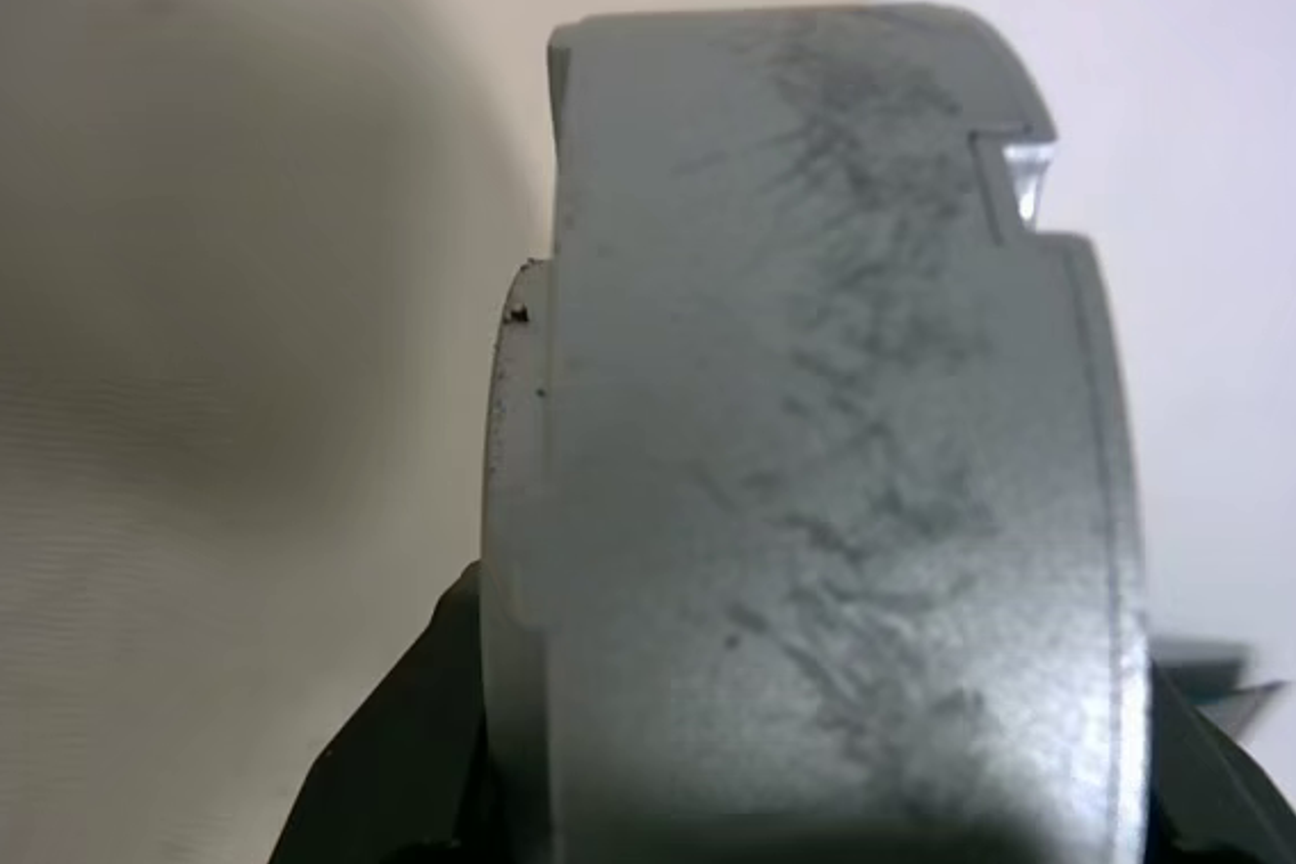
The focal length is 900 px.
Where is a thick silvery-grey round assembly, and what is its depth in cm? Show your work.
Pixel: (815, 662)
Edge pixels: (486, 521), (1134, 517)
Size in pixels = √((1134 - 486)² + (521 - 517)²) = 648 px
Actual size ≈ 4.1 cm
Distance = focal length × actual size / size in pixels = 900 × 4.1 / 648 = 5.7 cm
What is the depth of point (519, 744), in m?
0.062
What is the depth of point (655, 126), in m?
0.063
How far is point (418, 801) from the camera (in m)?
0.062
